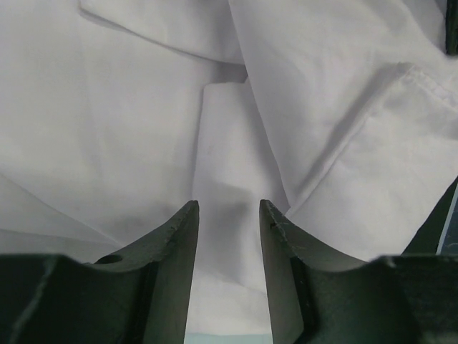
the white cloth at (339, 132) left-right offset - 5.9 cm to the right.
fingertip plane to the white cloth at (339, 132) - 3.0 cm.
